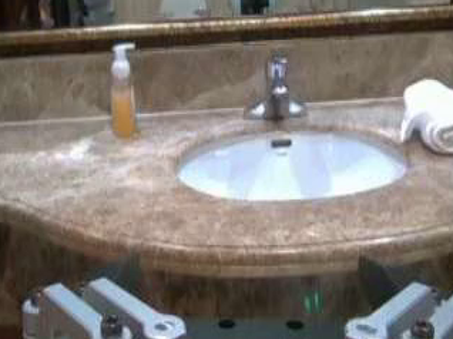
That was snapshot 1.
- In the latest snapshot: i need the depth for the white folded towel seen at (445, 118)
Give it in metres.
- approx. 0.846 meters
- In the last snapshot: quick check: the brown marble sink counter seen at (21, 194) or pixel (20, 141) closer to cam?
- the brown marble sink counter seen at (21, 194)
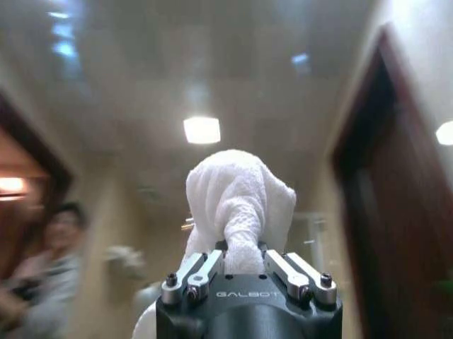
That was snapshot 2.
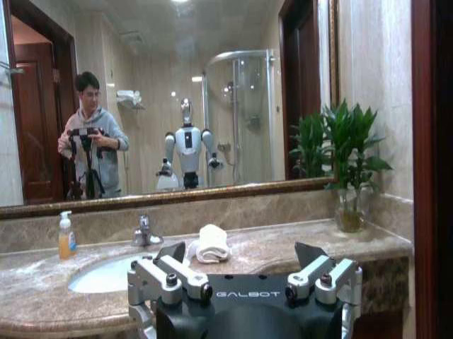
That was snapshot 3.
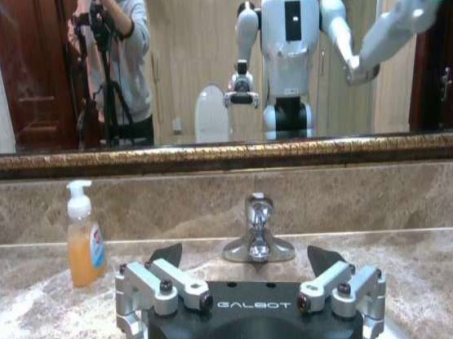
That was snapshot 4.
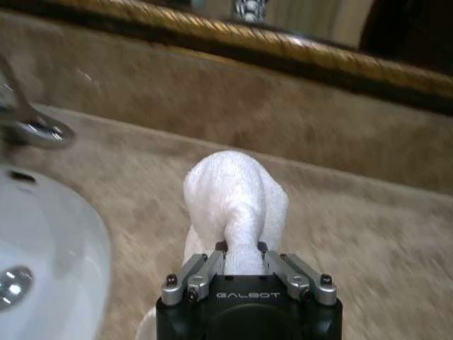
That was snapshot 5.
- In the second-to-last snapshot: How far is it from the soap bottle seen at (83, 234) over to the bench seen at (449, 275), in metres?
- approx. 0.672 meters
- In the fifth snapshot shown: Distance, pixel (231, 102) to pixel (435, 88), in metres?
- approx. 0.301 meters
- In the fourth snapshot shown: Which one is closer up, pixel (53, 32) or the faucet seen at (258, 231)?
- the faucet seen at (258, 231)
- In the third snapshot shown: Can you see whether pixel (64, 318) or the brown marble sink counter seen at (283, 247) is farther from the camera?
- the brown marble sink counter seen at (283, 247)
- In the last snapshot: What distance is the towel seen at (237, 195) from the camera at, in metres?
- approx. 0.202 meters
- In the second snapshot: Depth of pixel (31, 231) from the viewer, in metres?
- approx. 1.652 meters
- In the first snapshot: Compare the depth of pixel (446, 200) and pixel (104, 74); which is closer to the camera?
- pixel (446, 200)
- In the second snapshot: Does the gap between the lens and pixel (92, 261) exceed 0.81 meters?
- yep
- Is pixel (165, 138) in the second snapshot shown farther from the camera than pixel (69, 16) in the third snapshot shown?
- nope
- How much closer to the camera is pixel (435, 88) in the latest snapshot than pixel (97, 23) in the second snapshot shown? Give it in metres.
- 0.905 meters
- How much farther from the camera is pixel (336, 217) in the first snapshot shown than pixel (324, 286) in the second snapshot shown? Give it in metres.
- 0.573 meters
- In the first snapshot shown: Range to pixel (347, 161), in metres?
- approx. 0.923 meters
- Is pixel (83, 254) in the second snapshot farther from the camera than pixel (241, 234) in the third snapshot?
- yep
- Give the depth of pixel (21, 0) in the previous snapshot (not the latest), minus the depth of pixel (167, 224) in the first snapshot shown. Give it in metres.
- 0.903 meters
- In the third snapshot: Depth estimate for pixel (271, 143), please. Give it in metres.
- approx. 2.682 meters
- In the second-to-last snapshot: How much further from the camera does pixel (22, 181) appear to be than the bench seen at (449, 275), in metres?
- approx. 0.158 meters
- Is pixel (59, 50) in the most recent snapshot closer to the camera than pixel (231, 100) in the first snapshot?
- yep
